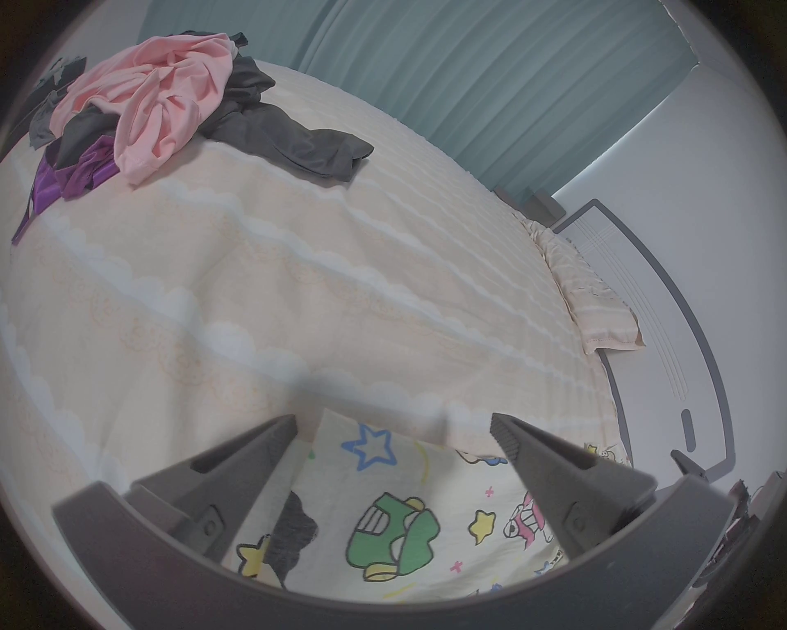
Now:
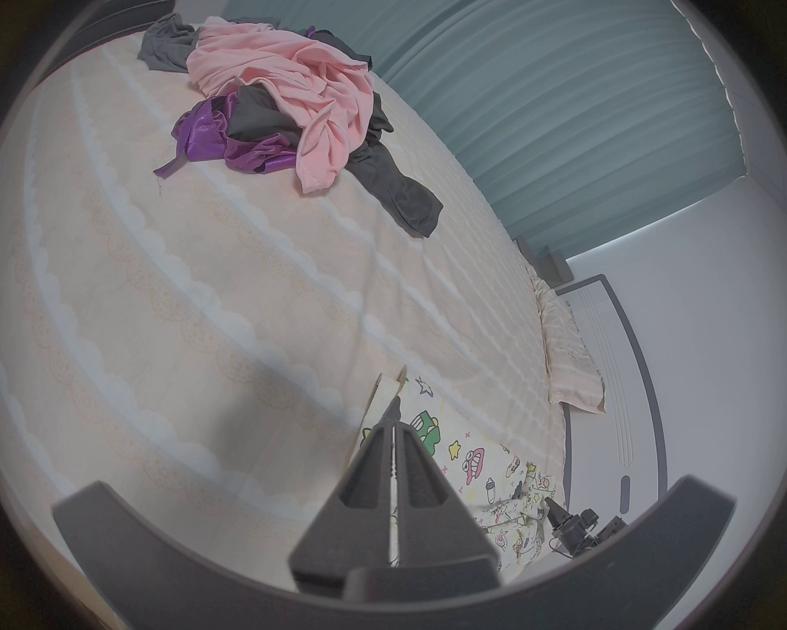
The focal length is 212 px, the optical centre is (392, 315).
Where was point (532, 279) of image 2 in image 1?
[523, 223]
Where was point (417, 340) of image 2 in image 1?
[342, 340]
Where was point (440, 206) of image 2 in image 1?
[368, 147]
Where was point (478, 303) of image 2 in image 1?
[461, 256]
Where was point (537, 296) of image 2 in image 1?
[535, 239]
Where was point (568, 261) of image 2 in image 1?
[555, 196]
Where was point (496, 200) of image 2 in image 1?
[459, 155]
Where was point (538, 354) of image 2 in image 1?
[557, 303]
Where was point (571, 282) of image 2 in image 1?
[565, 216]
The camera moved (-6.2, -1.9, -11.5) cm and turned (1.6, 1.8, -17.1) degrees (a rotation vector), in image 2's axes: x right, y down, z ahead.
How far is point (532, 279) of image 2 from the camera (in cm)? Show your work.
In image 1: (523, 223)
Lens distortion: too large to triangulate
Depth by eye: about 98.0 cm
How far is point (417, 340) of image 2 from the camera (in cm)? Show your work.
In image 1: (342, 340)
Lens distortion: small
Corrected for the turn = (342, 340) rotated by (-1.6, -1.8, 17.1) degrees = (329, 329)
Parallax in x = 329 - 417 = -88 px
Pixels from centre = 329 - 392 = -63 px
Depth = (focal length * move right - pixels from centre * move ahead) / parallax = (212 * (-6.2) - (-63) * (-11.5)) / (-88) = (-1314.4 - 724.5) / (-88) = -2038.9 / (-88) = 23.2 cm
